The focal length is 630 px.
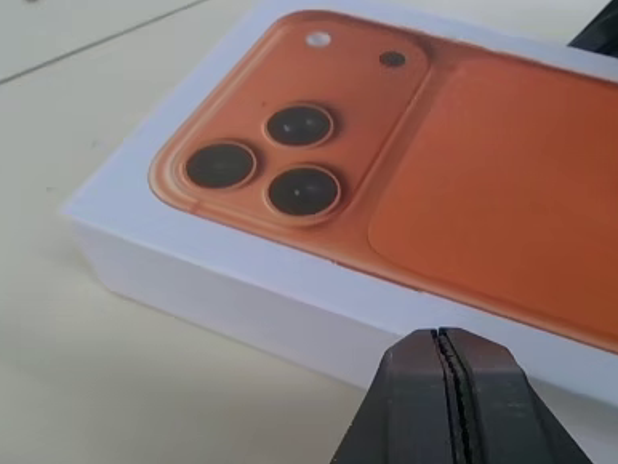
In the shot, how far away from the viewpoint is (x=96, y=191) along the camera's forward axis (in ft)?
0.423

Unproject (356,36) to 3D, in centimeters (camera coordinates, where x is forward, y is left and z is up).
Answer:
(16.1, -1.2, 4.8)

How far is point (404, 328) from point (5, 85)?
190 mm

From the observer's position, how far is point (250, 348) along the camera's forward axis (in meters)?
0.136

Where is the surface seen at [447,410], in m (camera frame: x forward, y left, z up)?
(0.067, -0.015, -0.020)

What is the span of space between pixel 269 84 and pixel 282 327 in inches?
2.28

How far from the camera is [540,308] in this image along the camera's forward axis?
10.2 centimetres

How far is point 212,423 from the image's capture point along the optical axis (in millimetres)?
121

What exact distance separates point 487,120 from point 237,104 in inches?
2.13

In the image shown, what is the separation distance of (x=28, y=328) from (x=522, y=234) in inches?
4.12

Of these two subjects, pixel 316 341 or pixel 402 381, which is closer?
pixel 402 381

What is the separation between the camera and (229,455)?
11.5 centimetres

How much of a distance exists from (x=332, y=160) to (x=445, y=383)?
0.066m

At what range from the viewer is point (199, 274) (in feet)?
0.388

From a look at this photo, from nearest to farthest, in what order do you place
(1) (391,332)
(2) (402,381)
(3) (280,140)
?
(2) (402,381) < (1) (391,332) < (3) (280,140)

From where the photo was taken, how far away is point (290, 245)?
11.5cm

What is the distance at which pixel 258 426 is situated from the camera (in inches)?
4.73

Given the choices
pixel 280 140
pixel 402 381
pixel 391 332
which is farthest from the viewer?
pixel 280 140

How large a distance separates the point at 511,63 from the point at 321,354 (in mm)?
82

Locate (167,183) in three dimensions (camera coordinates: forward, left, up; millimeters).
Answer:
(128, 27, 9)

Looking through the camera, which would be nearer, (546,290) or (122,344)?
(546,290)

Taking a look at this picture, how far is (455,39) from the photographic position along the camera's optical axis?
0.514 feet
